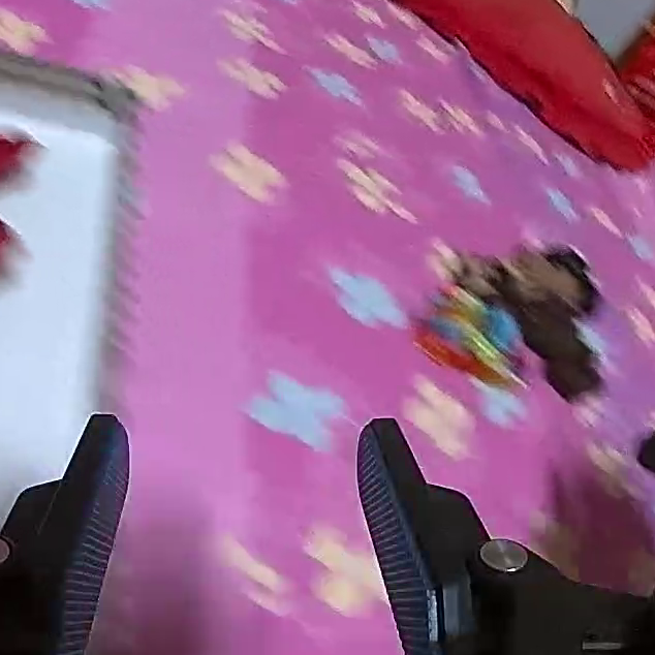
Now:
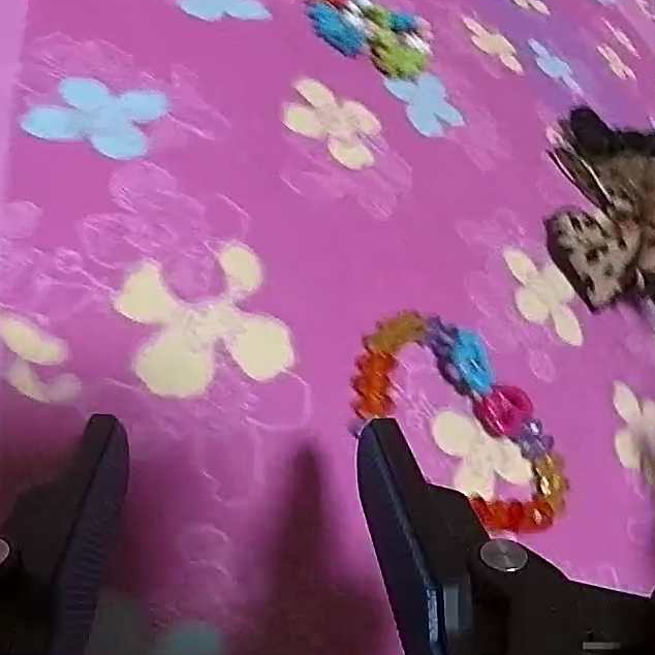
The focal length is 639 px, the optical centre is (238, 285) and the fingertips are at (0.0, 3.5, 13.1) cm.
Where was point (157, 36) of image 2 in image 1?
[328, 334]
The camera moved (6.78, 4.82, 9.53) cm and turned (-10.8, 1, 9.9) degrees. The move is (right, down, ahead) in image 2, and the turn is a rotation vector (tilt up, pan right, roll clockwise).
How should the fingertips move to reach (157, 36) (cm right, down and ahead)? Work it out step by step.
In image 1: (328, 334)
Lens distortion: too large to triangulate
Depth by eye ≈ 21.3 cm
Right of the camera ≈ -2.9 cm
Down from the camera ≈ -8.8 cm
From the fingertips = (right, down, depth) - fingertips = (-2.9, -8.8, 21.3) - (0.0, 3.5, 13.1) = (-2.9, -12.3, 8.2) cm
Is that point where the fingertips would close? no
